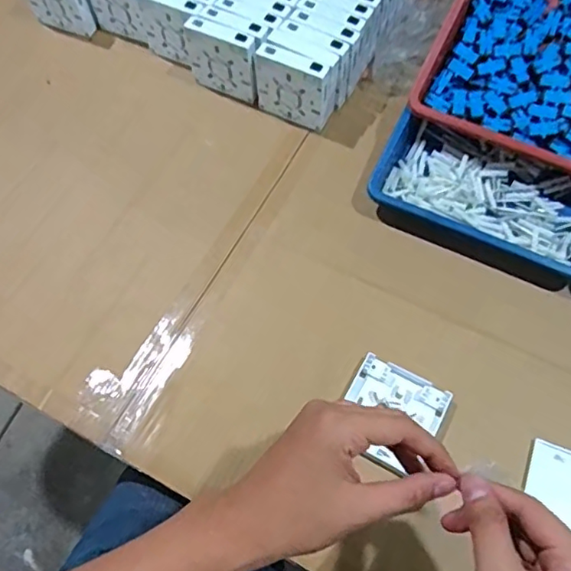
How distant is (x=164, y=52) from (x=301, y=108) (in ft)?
0.716

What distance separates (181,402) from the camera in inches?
21.21

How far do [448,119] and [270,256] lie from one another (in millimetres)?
248

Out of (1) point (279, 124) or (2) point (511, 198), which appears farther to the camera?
(1) point (279, 124)

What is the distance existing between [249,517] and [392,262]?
365 millimetres

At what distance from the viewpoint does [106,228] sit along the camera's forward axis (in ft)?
2.126

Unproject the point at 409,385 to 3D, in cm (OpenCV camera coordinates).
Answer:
(11.6, 9.4, 53.1)

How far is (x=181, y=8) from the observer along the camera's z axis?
674 millimetres

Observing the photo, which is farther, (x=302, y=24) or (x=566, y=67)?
(x=302, y=24)

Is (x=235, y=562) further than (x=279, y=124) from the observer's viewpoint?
No

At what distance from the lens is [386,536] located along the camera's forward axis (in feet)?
1.546

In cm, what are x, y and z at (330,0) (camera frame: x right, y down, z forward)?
(5.3, -34.0, 67.1)

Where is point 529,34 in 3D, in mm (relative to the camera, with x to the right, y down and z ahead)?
(265, -273, 614)

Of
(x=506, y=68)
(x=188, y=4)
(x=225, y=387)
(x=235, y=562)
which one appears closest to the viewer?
(x=235, y=562)

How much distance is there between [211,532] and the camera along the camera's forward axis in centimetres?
33.8

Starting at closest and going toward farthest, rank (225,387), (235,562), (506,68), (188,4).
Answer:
(235,562)
(225,387)
(506,68)
(188,4)

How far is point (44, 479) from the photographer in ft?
3.941

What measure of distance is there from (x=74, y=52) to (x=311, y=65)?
36.3 cm

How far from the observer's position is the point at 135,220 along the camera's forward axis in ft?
2.148

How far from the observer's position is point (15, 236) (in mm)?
637

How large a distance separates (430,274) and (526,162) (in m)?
0.160

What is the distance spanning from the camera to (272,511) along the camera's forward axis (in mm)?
333

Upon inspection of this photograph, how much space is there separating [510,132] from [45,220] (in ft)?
1.734
